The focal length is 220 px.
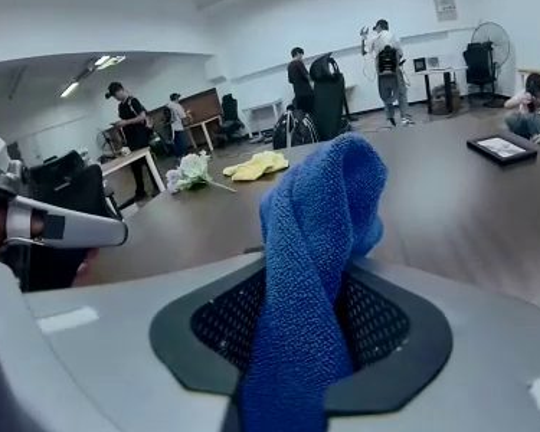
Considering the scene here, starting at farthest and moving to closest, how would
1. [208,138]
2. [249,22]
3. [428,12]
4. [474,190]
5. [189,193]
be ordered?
1. [208,138]
2. [249,22]
3. [428,12]
4. [189,193]
5. [474,190]

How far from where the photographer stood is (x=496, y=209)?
248mm

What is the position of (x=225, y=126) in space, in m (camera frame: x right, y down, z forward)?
(-1.058, -1.960, 4.605)

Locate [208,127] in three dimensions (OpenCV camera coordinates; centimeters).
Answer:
(-156.5, -206.0, 495.7)

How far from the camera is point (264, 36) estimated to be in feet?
11.556

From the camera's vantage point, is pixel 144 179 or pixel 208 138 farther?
pixel 208 138

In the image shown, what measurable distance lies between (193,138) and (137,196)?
2.499m

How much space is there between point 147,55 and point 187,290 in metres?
4.317

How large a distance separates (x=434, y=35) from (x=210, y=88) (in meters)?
5.050

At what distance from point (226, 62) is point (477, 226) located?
5281 mm

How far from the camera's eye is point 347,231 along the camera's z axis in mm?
89

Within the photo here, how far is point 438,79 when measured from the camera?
102.29 inches

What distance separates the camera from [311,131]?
1179 millimetres

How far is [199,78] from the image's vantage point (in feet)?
14.439

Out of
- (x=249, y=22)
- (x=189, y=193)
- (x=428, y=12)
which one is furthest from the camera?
(x=249, y=22)

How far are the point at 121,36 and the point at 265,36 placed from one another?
2799 millimetres

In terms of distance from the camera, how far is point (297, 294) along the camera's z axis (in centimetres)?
8.6

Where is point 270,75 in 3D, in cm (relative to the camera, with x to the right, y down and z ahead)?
(-8.6, -294.5, 399.0)

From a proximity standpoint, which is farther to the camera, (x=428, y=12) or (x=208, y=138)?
(x=208, y=138)

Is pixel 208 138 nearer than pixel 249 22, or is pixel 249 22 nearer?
pixel 249 22

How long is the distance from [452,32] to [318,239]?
17.170 ft

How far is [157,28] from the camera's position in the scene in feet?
8.654

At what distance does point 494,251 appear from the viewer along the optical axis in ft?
0.681
